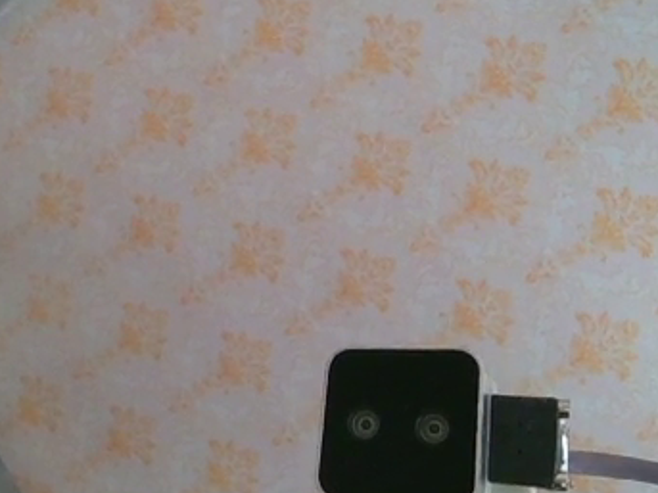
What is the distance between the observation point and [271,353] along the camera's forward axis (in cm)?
63.0

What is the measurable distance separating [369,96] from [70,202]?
0.28 m

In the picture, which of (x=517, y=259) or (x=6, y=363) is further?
(x=6, y=363)

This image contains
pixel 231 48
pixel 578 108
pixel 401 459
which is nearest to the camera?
pixel 401 459

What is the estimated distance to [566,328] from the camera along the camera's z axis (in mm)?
599

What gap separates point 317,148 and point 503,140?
145 mm

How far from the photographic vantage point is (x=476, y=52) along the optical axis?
2.018 feet

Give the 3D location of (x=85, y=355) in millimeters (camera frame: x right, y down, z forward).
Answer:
(-219, 98, 654)

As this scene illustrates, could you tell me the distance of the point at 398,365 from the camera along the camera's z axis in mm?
201

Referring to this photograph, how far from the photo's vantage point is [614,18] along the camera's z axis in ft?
1.97

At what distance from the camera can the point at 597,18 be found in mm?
603

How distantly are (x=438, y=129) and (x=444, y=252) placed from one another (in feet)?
0.32

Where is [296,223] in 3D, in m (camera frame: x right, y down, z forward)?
(-0.028, -0.019, 0.631)

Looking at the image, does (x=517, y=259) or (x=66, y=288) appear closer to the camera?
(x=517, y=259)

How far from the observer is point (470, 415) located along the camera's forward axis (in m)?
0.19

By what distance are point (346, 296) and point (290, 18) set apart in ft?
0.77

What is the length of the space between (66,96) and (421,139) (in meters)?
0.31

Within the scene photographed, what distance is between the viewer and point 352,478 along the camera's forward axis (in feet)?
0.63

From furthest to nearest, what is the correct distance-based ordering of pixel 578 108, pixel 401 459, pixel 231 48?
1. pixel 231 48
2. pixel 578 108
3. pixel 401 459

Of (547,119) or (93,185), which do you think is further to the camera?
(93,185)

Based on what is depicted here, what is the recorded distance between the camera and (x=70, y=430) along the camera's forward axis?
25.71 inches

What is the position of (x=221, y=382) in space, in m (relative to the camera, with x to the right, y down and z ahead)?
(-0.092, 0.117, 0.635)

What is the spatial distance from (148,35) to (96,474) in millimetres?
392
